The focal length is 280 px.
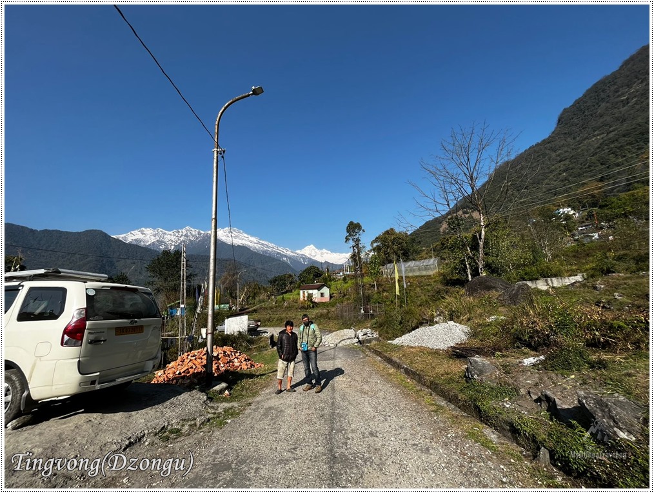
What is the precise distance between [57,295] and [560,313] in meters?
9.68

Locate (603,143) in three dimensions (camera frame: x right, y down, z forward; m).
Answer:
(60.08, -22.36, 60.81)

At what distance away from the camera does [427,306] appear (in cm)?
1545

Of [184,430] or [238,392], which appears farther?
[238,392]

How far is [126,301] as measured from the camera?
15.3ft

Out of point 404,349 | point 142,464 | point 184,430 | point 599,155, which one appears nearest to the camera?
point 142,464

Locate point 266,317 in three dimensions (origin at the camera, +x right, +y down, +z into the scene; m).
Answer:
(-7.85, 9.19, 36.41)

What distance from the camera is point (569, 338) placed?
5707 millimetres

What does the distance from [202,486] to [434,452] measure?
2.71m

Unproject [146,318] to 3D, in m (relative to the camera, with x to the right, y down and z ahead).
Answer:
(-3.17, 1.27, 4.92)

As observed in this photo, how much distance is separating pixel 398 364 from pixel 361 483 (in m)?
5.43

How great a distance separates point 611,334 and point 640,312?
50.4 inches

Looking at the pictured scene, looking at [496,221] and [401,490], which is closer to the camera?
[401,490]

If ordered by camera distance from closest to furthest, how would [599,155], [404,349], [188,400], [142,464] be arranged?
1. [142,464]
2. [188,400]
3. [404,349]
4. [599,155]

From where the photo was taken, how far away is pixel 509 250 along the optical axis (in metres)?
21.4

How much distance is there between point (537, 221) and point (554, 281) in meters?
26.6

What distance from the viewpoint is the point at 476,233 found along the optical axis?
18.9 metres

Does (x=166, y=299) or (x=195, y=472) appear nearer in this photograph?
(x=195, y=472)

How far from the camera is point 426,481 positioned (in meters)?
2.92

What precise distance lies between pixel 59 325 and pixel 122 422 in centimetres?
171

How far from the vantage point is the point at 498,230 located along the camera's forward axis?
21844 millimetres

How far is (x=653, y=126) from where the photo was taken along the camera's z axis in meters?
4.12

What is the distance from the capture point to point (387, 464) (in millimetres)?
3275
